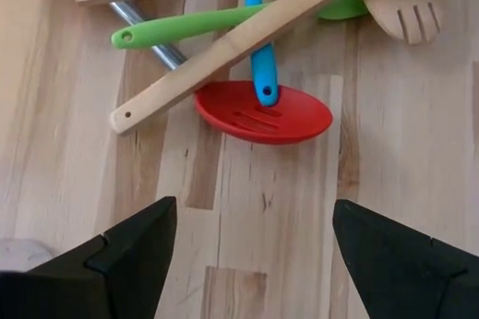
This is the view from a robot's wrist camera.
**In a left-right mirrored copy of the photo, which side of the slotted wooden spoon near <407, 15> is the red spoon near <284, 124> on, right or left?
a) left b) right**
b)

**An arrow in the image starts at the slotted wooden spoon near <407, 15> and ends at the red spoon near <284, 124>. Ignoring vertical movement, which way does it point, left or right?
a) left b) right**
a)

